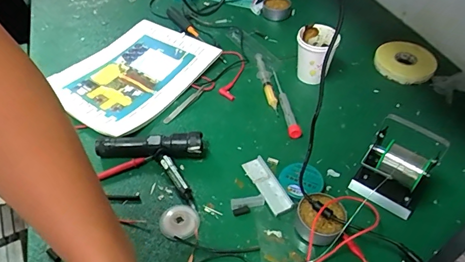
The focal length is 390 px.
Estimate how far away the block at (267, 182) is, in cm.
56.3
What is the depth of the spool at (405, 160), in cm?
52.3
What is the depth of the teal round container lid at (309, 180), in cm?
55.8
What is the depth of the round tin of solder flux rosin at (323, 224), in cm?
51.3
